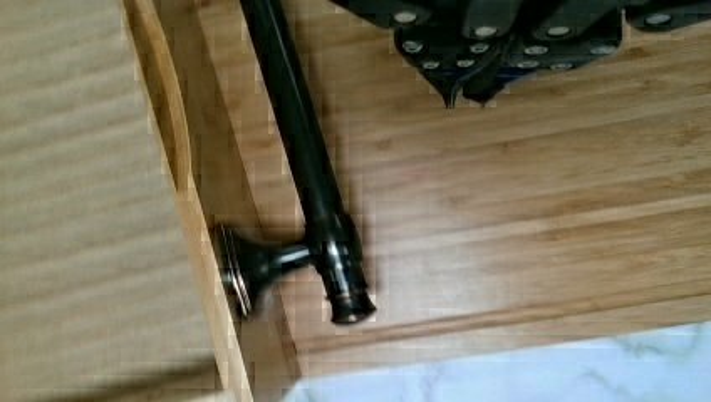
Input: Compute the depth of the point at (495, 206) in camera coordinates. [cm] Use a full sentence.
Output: Seen from the camera, the point at (495, 206) lies at a depth of 31.9 centimeters.
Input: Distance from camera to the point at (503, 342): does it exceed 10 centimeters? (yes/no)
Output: Yes.
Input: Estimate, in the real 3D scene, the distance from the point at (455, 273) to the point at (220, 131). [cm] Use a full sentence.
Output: Measured in 3D, the distance from the point at (455, 273) to the point at (220, 131) is 16.7 centimeters.
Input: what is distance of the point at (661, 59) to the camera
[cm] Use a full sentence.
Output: Seen from the camera, the point at (661, 59) lies at a depth of 31.5 centimeters.
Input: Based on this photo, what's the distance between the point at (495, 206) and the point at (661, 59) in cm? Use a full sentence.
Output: In the real scene, the point at (495, 206) and the point at (661, 59) are separated by 13.4 centimeters, point to point.
